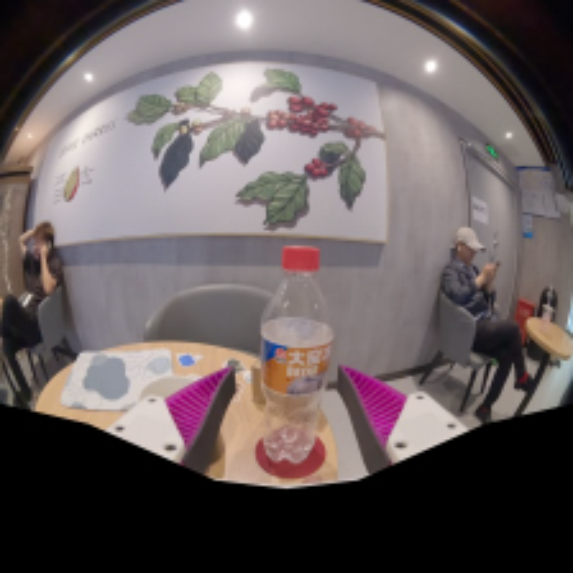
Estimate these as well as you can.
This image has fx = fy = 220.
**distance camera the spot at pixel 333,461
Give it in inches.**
about 8.2 in

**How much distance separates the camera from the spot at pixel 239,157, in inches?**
about 39.6 in

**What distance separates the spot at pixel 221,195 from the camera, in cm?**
about 104.4 cm

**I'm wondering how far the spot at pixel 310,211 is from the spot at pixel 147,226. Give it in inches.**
about 35.3 in

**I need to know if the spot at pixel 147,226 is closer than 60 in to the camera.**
yep

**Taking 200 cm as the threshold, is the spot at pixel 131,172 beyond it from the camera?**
nope

